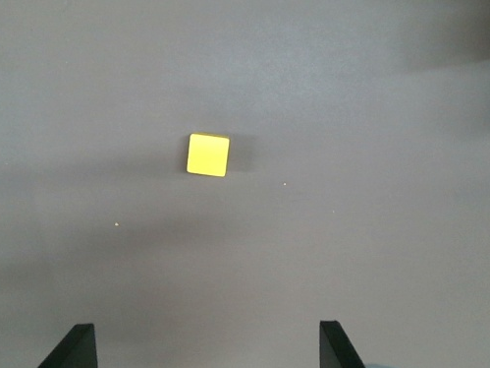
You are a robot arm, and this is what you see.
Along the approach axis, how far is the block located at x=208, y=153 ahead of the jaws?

325 mm

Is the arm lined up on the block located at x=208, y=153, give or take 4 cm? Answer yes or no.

no

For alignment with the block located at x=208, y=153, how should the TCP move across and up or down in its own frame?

left by 17 mm, then up by 68 mm

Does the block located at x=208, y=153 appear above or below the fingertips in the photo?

above

